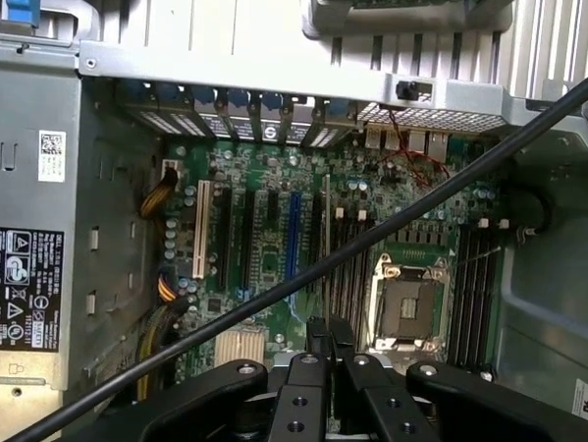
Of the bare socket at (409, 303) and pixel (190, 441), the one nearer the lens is pixel (190, 441).
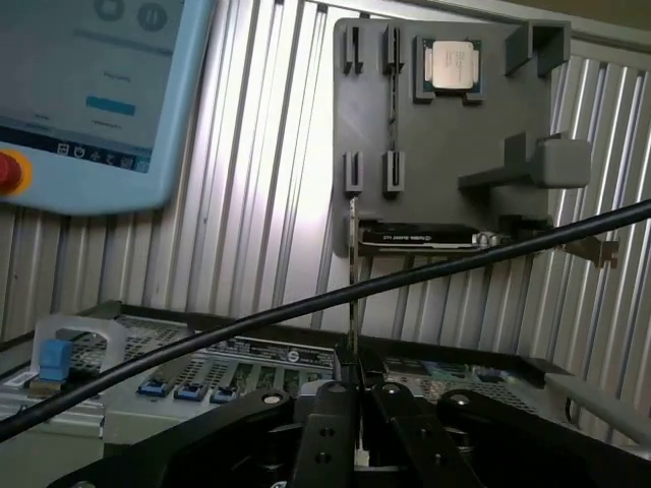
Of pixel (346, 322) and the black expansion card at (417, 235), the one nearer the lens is the black expansion card at (417, 235).
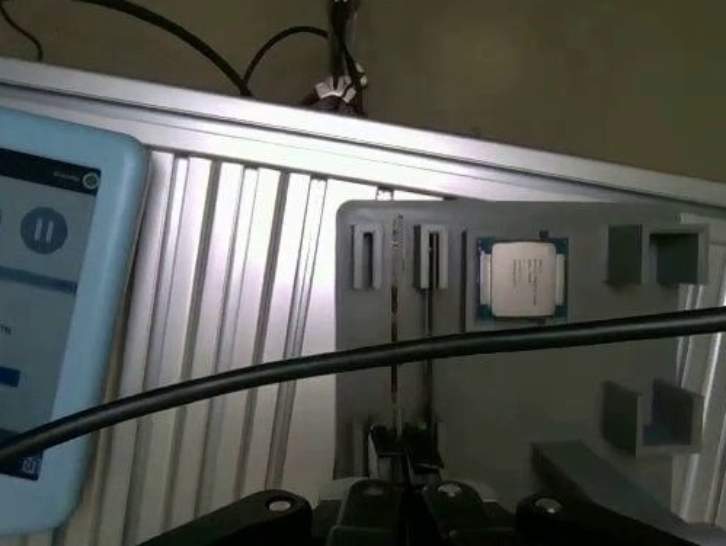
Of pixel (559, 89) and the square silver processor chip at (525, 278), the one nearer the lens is the square silver processor chip at (525, 278).
